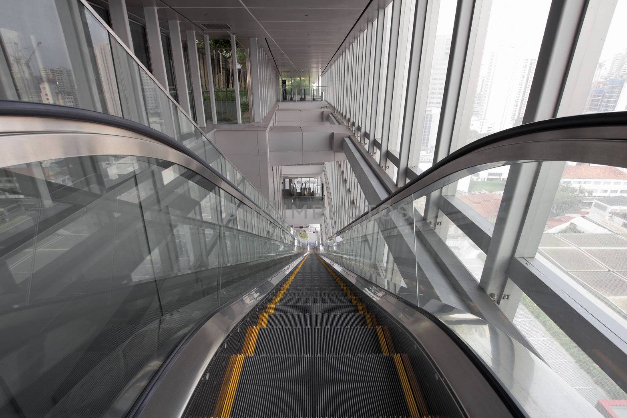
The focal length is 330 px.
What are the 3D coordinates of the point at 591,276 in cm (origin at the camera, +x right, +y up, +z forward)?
(108, -26, 126)

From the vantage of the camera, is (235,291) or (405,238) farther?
(235,291)

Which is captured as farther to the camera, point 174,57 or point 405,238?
point 174,57

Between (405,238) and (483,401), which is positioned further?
(405,238)

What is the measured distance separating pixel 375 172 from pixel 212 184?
6639 mm

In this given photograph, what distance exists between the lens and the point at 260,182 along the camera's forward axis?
532 inches

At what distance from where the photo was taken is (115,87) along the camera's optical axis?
3300 millimetres

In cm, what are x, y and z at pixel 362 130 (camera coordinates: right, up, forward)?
(180, 285, 1190)

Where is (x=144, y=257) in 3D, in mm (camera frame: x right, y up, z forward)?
(-975, -282, 1903)

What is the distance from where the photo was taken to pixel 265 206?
7488mm

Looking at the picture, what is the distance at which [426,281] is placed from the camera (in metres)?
2.33

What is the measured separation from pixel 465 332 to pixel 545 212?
71cm

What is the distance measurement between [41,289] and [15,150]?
579 mm

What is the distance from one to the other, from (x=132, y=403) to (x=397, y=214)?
96.6 inches

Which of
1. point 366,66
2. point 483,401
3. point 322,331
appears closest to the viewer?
point 483,401

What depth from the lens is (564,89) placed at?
2.78 m

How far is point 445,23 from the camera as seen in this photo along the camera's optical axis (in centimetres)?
534

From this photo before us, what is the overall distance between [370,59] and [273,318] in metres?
9.75

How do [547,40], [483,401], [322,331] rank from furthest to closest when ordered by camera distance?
[547,40] > [322,331] > [483,401]

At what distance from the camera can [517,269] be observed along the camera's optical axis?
1.58 meters

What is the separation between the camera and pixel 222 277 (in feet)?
10.4

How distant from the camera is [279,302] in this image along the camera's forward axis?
3.86m

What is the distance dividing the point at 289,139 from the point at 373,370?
12.5m
